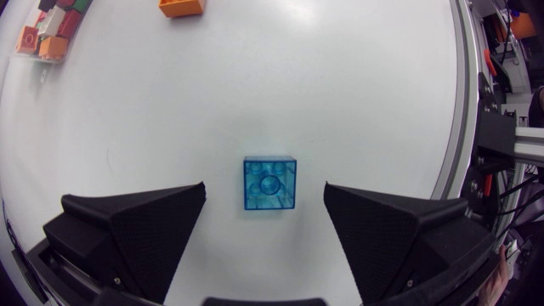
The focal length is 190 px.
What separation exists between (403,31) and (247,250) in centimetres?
25.5

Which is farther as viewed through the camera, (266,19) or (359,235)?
(266,19)

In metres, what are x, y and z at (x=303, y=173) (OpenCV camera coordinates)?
(0.029, 0.026, 0.137)

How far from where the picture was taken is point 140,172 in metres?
0.129

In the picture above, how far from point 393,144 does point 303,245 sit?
0.382 ft

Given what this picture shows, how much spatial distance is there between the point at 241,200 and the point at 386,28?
0.202m

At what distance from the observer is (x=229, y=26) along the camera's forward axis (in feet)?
0.417

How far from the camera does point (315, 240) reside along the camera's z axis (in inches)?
5.57

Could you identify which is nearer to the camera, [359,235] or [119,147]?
[359,235]

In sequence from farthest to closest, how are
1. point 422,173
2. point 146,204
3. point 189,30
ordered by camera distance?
point 422,173 > point 189,30 > point 146,204

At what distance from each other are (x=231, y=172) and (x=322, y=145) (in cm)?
6.9

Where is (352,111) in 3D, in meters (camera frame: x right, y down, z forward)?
(0.068, -0.021, 0.137)

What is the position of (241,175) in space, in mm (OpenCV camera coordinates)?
(-16, 26, 134)

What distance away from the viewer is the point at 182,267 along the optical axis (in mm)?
135

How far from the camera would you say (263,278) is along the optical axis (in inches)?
5.54

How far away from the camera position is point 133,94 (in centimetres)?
12.5

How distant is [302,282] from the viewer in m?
0.144

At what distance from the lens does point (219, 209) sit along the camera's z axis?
0.441 ft

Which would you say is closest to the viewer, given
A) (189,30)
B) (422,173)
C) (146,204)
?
(146,204)

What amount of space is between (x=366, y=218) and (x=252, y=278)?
0.424 feet

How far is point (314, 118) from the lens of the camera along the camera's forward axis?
0.135 m

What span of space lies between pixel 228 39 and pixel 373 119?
13.0 cm
